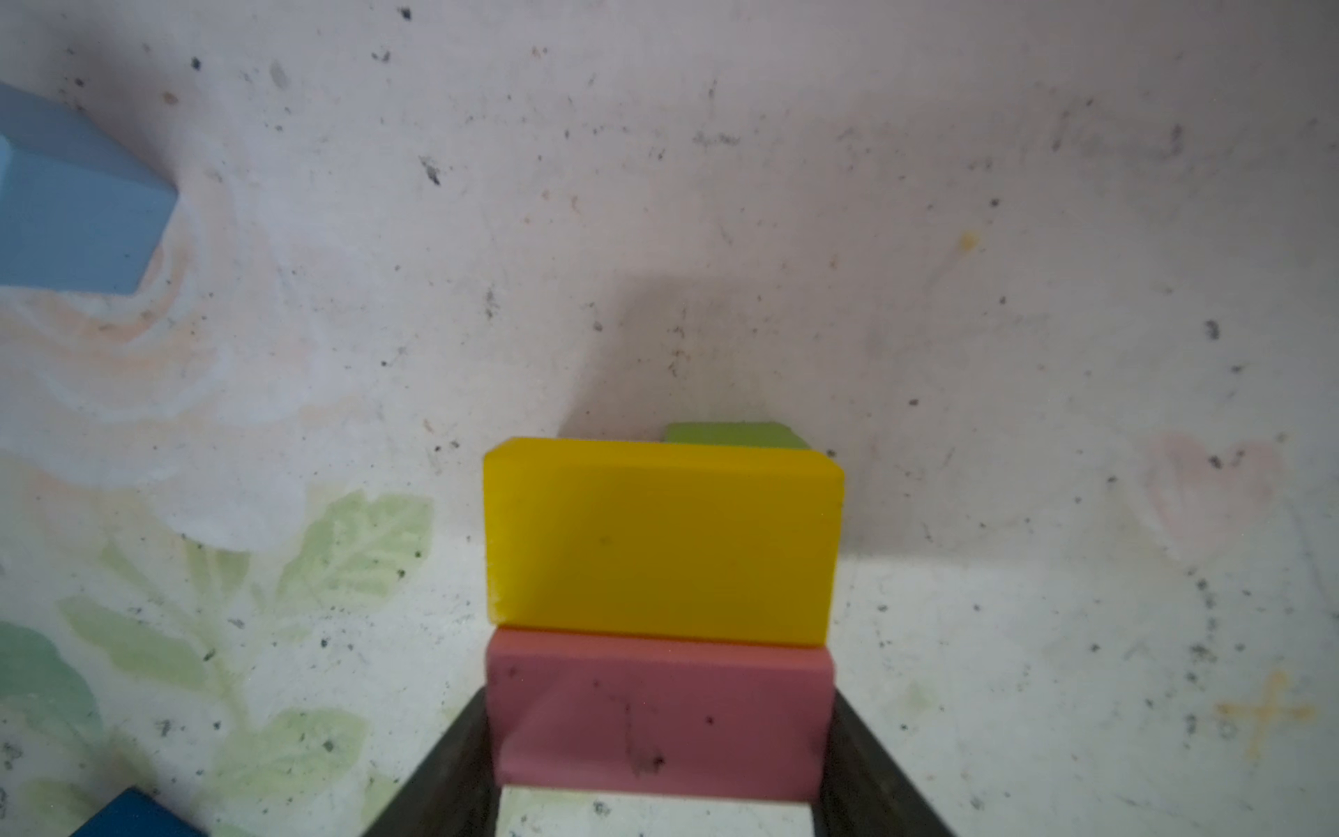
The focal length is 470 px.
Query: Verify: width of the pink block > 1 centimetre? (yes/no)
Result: Yes
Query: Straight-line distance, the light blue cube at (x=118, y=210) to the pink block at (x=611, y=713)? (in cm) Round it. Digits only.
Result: 15
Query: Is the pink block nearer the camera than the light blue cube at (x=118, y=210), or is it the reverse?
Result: pink block
